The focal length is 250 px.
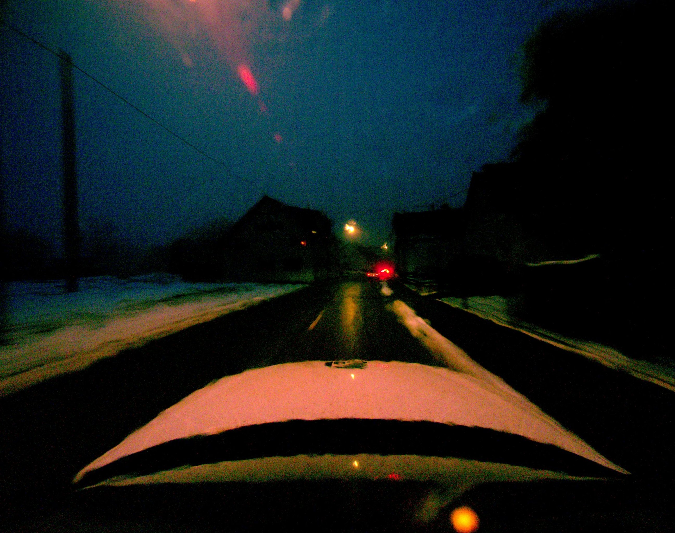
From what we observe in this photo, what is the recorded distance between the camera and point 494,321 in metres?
6.11

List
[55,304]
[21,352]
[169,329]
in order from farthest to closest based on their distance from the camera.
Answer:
[55,304], [169,329], [21,352]

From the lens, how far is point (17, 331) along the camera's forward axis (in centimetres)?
482

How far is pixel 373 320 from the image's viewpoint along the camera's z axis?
7.25m

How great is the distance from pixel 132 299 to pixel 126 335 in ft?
13.1

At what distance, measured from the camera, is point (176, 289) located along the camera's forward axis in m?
11.4

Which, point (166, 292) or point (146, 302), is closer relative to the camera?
point (146, 302)

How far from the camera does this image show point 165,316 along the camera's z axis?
688 cm

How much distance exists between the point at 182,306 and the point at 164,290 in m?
4.31

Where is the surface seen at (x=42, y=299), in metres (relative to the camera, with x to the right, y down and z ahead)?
(-10.70, 1.20, 9.00)

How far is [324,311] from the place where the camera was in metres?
8.76

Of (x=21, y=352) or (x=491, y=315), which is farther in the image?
(x=491, y=315)

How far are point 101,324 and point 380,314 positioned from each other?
7.13m

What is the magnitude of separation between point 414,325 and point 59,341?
7.21m

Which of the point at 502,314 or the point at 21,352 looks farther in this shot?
the point at 502,314

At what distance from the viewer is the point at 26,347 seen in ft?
13.9

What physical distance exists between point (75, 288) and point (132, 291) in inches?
150

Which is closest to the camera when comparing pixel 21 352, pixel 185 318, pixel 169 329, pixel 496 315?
pixel 21 352

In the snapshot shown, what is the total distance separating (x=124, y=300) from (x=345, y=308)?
7048mm

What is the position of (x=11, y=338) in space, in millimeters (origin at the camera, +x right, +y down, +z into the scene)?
(-5990, 1318, 4573)

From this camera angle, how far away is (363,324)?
6852 mm

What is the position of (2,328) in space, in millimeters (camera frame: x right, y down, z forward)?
(-6582, 1215, 4897)

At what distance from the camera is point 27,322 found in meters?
5.41
